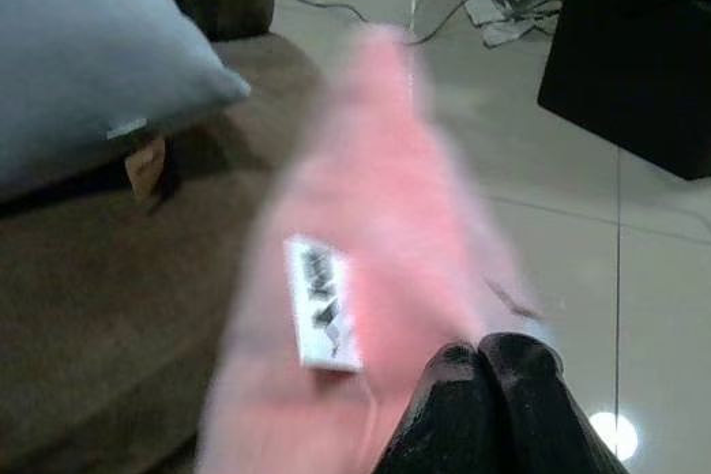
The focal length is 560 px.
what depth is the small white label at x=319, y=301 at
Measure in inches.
Its depth is about 5.2 in.

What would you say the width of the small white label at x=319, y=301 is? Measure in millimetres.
My estimate is 14 mm.

